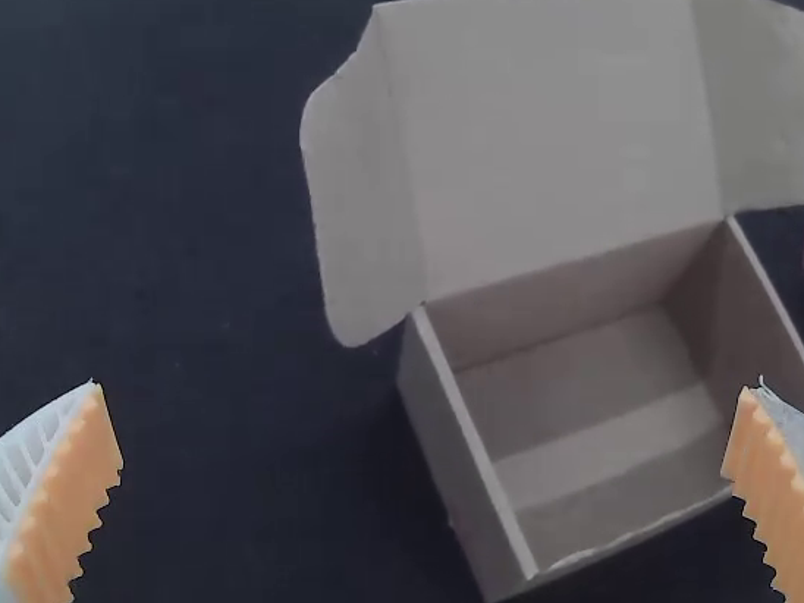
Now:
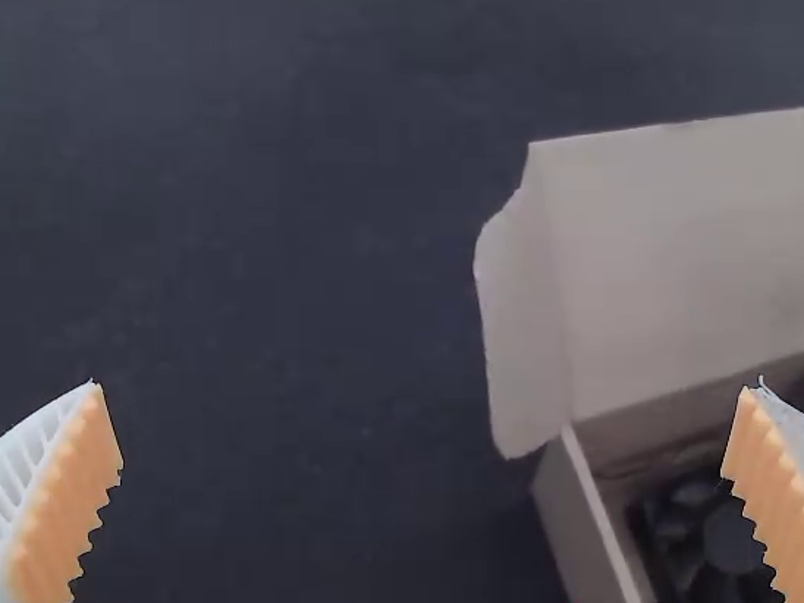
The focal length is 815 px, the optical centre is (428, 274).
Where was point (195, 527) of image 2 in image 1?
hidden
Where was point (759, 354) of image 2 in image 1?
[634, 232]
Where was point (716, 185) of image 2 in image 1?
[582, 50]
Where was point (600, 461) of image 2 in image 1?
[460, 348]
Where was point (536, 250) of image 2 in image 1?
[374, 114]
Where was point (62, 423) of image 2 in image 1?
on the gripper
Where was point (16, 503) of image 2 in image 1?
on the gripper
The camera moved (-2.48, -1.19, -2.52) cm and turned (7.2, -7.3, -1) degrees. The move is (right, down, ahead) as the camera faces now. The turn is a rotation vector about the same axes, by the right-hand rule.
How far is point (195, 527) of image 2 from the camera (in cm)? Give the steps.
Same point in image 1: hidden, so can't triangulate
Estimated depth: about 41.1 cm
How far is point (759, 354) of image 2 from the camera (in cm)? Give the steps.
Same point in image 1: (634, 232)
Lens distortion: too large to triangulate
Estimated depth: about 37.4 cm
